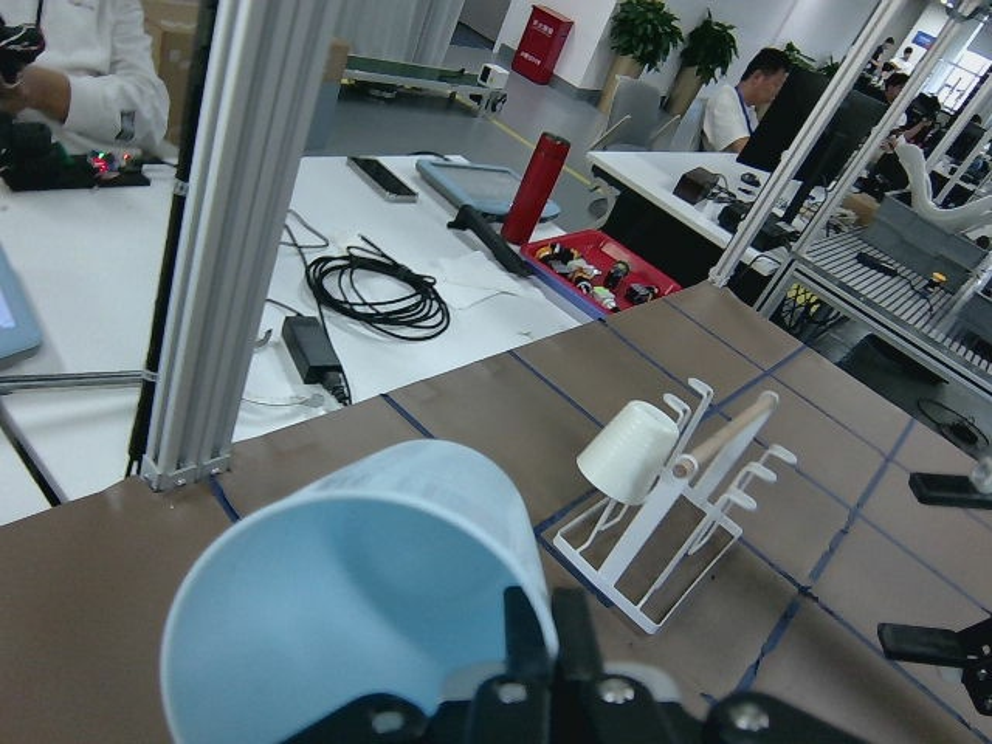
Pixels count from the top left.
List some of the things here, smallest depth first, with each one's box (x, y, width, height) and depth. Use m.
white cup: [577, 400, 102, 105]; 0.677 m
blue-gray tablet: [0, 248, 42, 113]; 0.741 m
white cup rack: [553, 378, 244, 256]; 0.770 m
black power adapter: [282, 316, 64, 89]; 0.910 m
coiled black cable: [305, 236, 145, 105]; 1.121 m
red cylinder: [501, 132, 69, 113]; 1.390 m
red plastic tray: [521, 229, 161, 87]; 1.573 m
blue-gray tablet: [417, 158, 144, 64]; 1.576 m

